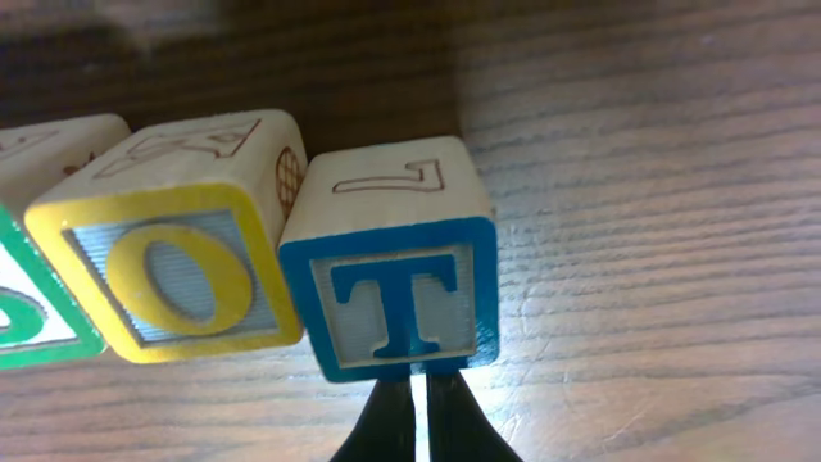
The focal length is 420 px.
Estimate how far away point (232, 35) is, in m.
0.07
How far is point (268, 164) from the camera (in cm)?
6.0
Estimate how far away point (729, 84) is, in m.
0.08
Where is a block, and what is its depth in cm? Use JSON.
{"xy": [389, 258], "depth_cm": 5.7}
